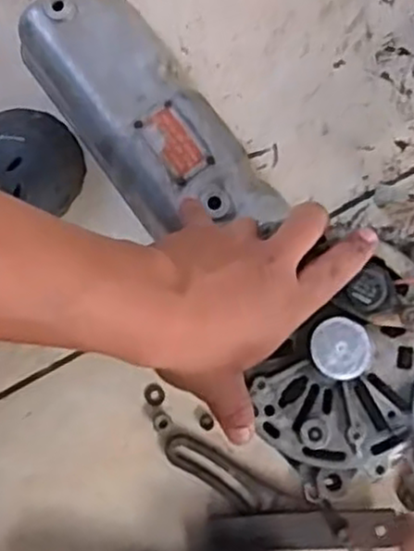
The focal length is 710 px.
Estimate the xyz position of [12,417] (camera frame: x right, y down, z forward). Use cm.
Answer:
(-17.4, 12.2, 66.0)

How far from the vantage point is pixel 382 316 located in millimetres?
441

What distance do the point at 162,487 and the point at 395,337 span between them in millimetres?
307

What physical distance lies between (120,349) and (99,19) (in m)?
0.38

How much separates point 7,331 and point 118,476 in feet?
1.35

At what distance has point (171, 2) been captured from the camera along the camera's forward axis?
67.5cm

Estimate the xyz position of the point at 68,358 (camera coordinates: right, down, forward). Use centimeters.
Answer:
(-12.7, 7.2, 66.8)

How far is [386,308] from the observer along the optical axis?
44.0cm

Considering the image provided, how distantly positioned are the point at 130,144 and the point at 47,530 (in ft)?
1.11

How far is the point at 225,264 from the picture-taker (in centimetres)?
37.3

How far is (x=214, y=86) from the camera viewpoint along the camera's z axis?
676 mm

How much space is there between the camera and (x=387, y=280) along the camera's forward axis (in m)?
0.44

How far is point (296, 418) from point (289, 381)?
2.0cm

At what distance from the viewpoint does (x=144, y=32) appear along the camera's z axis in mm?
602

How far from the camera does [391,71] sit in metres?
0.69

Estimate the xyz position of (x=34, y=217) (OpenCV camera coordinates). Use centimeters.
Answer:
(-7.3, -2.5, 29.8)

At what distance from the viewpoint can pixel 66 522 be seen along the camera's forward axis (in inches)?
26.17
